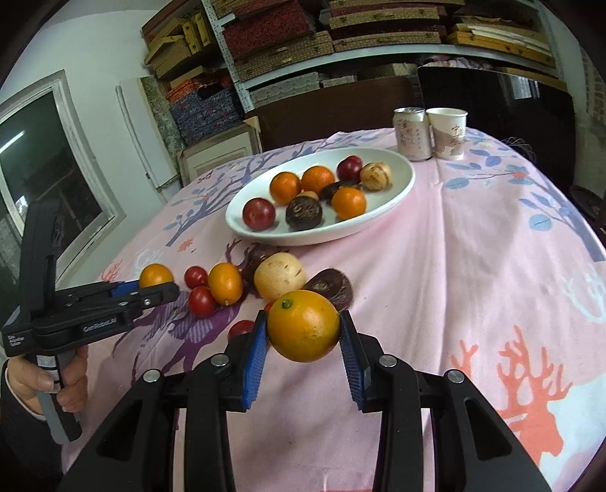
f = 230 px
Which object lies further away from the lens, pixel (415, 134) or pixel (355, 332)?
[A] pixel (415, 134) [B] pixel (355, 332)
[A]
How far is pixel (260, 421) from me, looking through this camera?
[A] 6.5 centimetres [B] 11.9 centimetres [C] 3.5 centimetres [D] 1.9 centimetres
[B]
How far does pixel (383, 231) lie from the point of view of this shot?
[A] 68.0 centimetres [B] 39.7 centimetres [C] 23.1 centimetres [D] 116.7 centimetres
[C]
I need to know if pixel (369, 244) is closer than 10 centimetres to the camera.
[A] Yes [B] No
[B]
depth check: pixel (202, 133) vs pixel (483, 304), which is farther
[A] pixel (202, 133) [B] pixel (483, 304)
[A]
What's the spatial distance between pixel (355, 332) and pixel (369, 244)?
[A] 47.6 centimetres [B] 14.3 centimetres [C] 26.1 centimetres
[B]
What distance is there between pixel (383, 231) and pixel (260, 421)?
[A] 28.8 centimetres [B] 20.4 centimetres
[B]
